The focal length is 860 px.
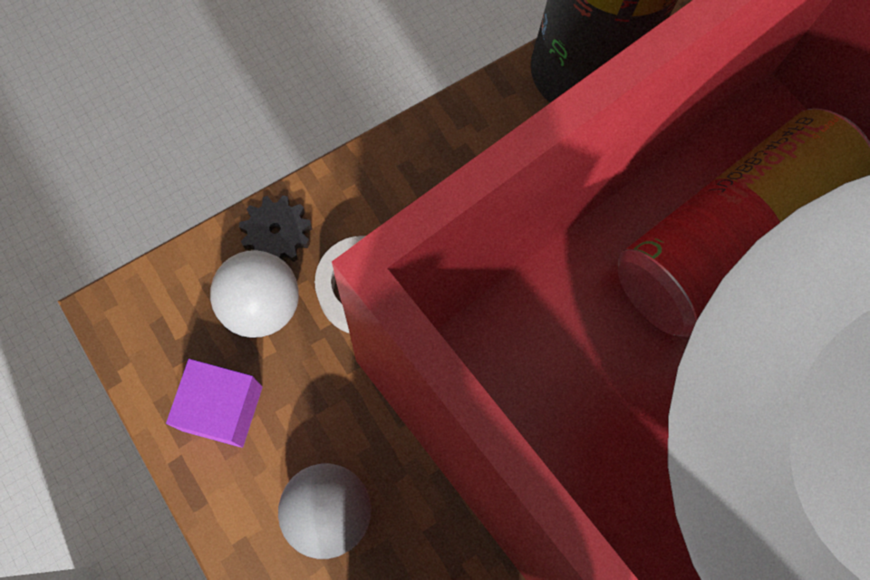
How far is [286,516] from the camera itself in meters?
0.385

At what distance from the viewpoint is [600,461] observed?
429mm

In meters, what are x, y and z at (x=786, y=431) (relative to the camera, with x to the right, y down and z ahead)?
(0.126, 0.051, 0.310)

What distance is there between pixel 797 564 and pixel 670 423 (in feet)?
0.217

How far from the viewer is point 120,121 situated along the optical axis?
1.475m

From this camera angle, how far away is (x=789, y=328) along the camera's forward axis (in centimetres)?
30.7

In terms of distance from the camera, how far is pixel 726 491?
305 millimetres

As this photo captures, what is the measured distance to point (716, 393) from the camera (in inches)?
12.04

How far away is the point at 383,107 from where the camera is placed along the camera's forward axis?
1502 millimetres

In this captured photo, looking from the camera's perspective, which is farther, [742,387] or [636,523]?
[636,523]

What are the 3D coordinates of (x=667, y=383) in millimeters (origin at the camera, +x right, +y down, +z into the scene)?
(119, 48, 442)

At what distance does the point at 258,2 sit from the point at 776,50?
1278 mm

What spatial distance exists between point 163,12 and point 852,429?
148.5 centimetres

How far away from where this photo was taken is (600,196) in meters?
0.443

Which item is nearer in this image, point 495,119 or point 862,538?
point 862,538

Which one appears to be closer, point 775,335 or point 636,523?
point 775,335

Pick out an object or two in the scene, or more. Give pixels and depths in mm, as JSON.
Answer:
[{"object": "ball", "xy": [324, 511], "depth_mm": 379}, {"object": "gear", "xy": [273, 220], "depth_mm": 452}]

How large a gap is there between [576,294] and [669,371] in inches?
2.41
